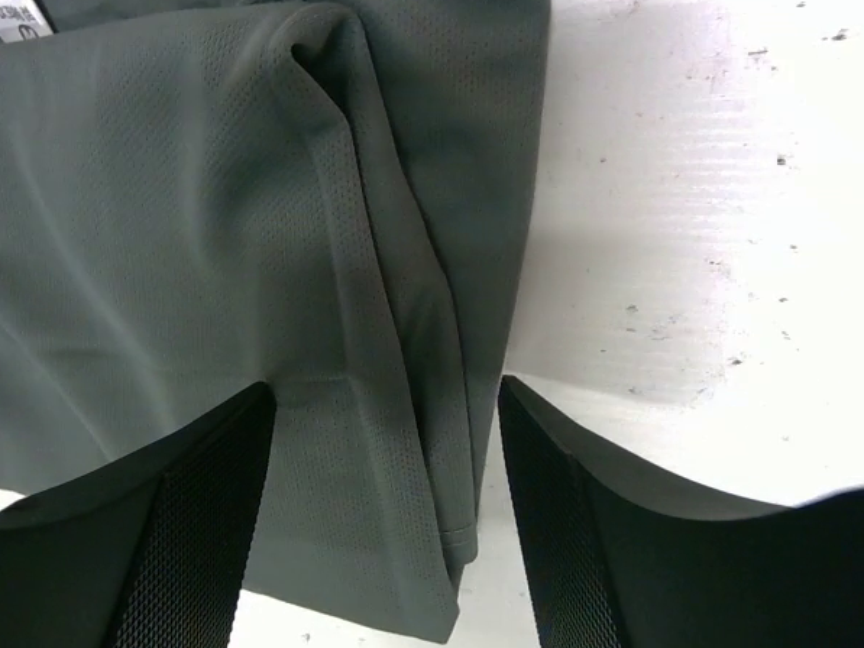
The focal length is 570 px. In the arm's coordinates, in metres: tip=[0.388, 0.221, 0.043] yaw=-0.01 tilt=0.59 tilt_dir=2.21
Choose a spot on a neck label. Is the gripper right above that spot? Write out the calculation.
Neck label: at (10, 3)
Spot straight below the gripper: (384, 392)
Gap right in the image ≈ -0.115 m
Gap up in the image ≈ 0.098 m
Image right, in the arm's axes = (cos(yaw), sin(yaw)) = (cos(-0.01), sin(-0.01)) = (1.000, -0.010)
Image up, in the arm's axes = (-sin(yaw), cos(yaw)) = (0.010, 1.000)
Move = gap right × image right + gap up × image up = -0.115 × (1.000, -0.010) + 0.098 × (0.010, 1.000) = (-0.114, 0.099) m
Target = tip + move = (0.388, 0.221) + (-0.114, 0.099) = (0.274, 0.320) m
Length of the move = √((-0.114)² + 0.099²) = 0.151 m
Lined up (within 0.02 m)? 0.151 ≥ 0.02, so no
